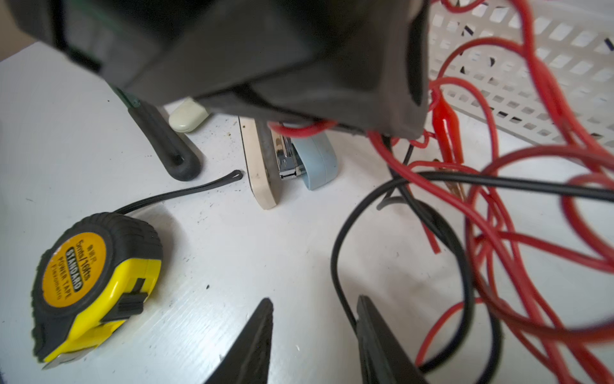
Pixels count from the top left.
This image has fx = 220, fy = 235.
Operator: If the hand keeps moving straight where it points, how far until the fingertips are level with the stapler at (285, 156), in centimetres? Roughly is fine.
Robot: ~10 cm
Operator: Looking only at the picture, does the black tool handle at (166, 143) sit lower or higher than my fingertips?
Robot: Higher
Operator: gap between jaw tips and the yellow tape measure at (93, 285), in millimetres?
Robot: ~135 mm
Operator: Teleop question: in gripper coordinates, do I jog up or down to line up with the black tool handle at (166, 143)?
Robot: Up
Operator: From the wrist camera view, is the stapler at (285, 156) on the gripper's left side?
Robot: Yes
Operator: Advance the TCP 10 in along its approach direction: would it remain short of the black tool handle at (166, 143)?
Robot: No
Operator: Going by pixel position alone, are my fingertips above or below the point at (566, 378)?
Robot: Above
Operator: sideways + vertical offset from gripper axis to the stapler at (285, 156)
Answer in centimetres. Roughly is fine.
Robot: 2 cm left, then 3 cm up
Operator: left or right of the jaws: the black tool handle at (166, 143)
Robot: Left
